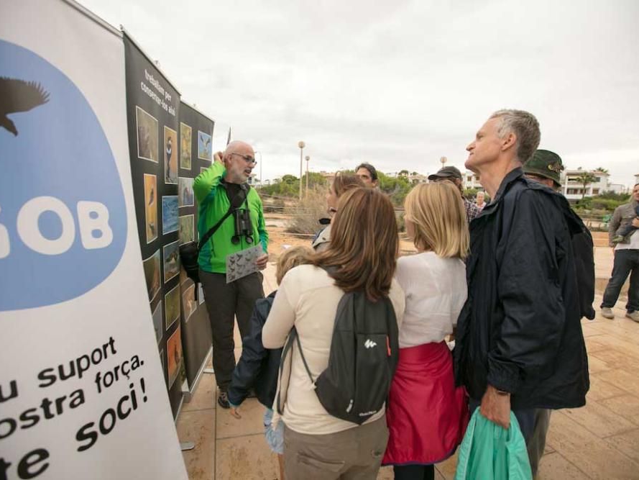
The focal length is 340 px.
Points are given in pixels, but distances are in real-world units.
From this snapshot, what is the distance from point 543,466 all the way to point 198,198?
3.06 metres

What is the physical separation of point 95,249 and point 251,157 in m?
1.60

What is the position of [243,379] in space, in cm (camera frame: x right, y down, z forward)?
(-34, 62, 152)

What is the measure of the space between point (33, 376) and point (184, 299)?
187cm

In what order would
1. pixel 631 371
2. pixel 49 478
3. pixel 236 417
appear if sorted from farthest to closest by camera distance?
1. pixel 631 371
2. pixel 236 417
3. pixel 49 478

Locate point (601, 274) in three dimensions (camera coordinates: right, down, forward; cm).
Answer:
(678, 83, 829)

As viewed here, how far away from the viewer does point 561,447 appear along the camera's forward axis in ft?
8.23

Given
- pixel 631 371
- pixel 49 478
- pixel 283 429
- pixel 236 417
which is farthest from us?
pixel 631 371

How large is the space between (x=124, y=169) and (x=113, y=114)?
8.3 inches

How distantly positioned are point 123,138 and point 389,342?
1.33 meters

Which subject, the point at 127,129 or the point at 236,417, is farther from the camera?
the point at 236,417

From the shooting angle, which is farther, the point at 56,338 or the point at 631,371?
the point at 631,371

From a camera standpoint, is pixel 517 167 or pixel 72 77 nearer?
pixel 72 77

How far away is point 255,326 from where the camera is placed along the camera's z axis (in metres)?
1.47

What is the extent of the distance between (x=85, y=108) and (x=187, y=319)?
6.79ft

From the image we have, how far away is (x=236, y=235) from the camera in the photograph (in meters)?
2.61

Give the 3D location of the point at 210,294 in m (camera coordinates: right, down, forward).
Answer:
(-0.84, 0.42, 2.65)

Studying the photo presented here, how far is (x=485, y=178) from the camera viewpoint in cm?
172

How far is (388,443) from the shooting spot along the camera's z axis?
1547 mm

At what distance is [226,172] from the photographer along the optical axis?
262 cm

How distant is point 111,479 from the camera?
1243 mm

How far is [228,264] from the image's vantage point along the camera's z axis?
8.38 feet

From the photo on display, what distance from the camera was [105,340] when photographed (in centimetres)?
124
